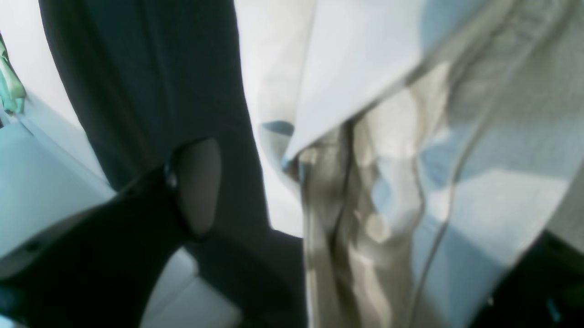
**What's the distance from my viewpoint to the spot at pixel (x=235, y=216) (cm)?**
around 23.7 cm

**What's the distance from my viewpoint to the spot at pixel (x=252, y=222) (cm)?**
around 22.3 cm

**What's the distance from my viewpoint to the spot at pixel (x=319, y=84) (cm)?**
around 10.2 cm

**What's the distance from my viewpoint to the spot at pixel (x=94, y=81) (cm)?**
around 25.7 cm

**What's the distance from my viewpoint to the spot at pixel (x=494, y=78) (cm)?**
around 7.4 cm

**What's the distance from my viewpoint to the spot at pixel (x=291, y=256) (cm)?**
around 21.3 cm

